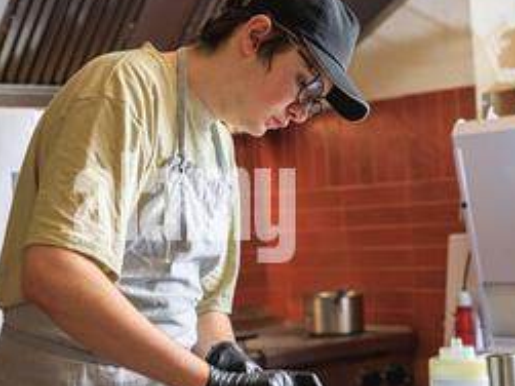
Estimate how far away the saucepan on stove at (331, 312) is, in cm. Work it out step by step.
Endpoints: (305, 312), (363, 312)
Physical size ≈ 19.3 cm
Size in pixels = 363 - 305 = 58 px
Focal length ≈ 1080 px
Distance = focal length * physical size / size in pixels = 1080 * 19.3 / 58 = 359.4 cm
